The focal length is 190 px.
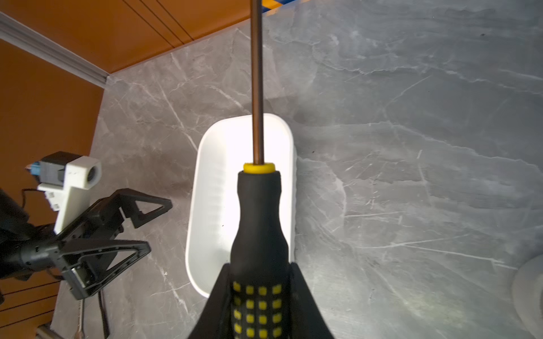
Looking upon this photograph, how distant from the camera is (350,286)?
0.823 ft

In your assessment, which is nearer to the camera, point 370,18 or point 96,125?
point 370,18

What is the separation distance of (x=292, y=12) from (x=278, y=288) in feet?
1.48

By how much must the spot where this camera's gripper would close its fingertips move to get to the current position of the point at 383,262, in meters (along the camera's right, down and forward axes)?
(0.150, 0.066, 0.147)

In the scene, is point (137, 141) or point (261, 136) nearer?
point (261, 136)

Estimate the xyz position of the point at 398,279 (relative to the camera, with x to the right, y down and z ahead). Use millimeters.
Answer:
(162, 131, 232)

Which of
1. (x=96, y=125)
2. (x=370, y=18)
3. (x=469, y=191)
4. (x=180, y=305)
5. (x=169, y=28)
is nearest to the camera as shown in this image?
(x=469, y=191)

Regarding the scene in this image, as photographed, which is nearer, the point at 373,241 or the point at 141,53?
the point at 373,241

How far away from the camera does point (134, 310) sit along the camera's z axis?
0.40 meters

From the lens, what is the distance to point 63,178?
225mm

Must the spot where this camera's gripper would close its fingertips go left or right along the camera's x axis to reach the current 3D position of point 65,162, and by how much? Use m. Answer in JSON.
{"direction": "left", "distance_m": 0.236}

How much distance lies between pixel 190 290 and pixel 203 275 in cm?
9.2

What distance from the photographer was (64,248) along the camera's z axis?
0.679ft

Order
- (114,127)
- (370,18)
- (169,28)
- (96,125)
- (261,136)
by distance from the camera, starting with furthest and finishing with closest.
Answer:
(96,125) > (114,127) > (169,28) > (370,18) > (261,136)

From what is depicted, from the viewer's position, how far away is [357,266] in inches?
9.90

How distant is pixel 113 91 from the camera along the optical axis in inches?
24.04

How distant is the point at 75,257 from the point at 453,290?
421 mm

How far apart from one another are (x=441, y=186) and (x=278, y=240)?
262 millimetres

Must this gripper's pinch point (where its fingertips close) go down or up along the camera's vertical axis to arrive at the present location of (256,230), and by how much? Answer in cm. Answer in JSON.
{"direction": "up", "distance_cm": 2.7}

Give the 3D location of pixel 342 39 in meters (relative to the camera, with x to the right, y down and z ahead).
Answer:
(0.130, -0.199, 0.323)

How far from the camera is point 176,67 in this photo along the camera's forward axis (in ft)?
1.64

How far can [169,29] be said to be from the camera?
498mm

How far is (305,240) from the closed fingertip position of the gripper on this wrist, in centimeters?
20.6

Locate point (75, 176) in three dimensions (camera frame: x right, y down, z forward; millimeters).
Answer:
(-229, 13, 229)

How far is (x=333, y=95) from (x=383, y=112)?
77 millimetres

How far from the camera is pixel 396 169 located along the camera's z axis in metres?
0.26

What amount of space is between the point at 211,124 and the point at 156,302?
354mm
